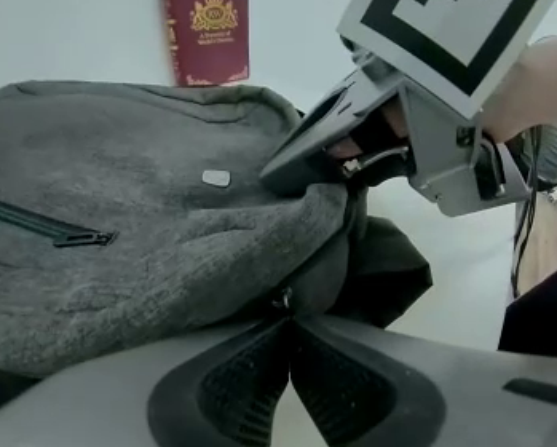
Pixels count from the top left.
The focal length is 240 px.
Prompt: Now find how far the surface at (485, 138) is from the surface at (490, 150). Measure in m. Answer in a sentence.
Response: The estimated distance from the surface at (485, 138) to the surface at (490, 150) is 0.008 m.

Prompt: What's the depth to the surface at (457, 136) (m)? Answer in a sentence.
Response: The estimated depth of the surface at (457, 136) from the camera is 0.082 m.

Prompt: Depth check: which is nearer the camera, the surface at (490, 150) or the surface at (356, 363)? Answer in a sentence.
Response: Of the two, the surface at (490, 150) and the surface at (356, 363), the one nearest the camera is the surface at (356, 363).

